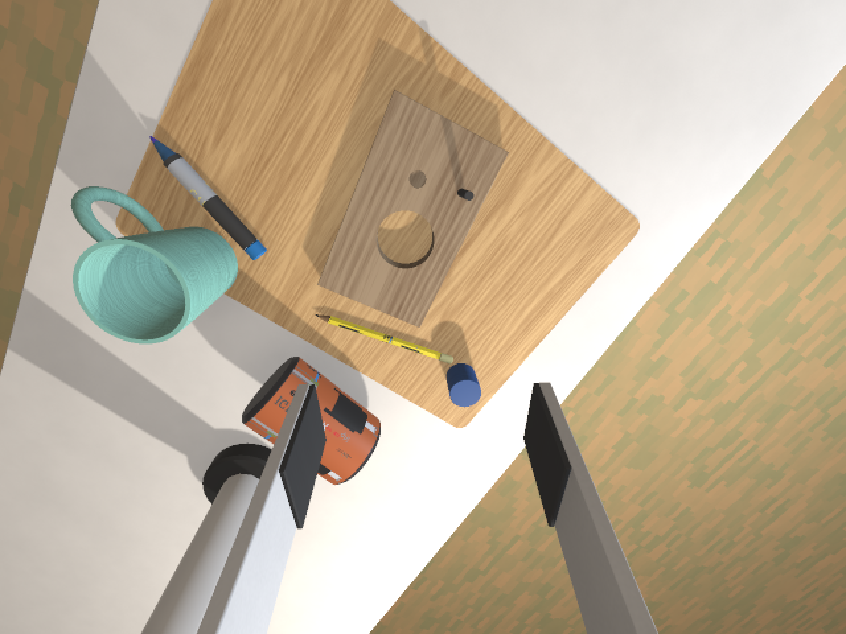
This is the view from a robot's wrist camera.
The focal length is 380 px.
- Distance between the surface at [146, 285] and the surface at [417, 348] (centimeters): 23.5 cm
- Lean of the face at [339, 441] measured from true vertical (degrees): 59°
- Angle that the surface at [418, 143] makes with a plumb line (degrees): 90°
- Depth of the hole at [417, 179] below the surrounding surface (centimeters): 0.6 cm
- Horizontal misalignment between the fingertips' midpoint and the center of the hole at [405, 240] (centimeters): 1.0 cm
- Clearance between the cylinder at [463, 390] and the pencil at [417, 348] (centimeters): 0.6 cm
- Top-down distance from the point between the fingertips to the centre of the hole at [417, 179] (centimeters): 5.9 cm
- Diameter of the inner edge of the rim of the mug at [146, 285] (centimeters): 6.7 cm
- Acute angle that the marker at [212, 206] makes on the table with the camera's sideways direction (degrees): 53°
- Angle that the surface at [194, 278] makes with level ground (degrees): 88°
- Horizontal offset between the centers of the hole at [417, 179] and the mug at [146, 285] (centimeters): 20.5 cm
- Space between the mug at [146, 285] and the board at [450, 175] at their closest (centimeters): 7.3 cm
